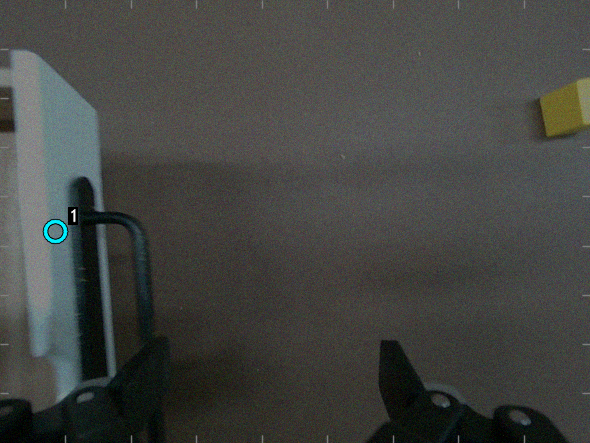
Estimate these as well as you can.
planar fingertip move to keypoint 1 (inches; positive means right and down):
[-4.1, -2.3]
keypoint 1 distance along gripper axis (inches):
0.3
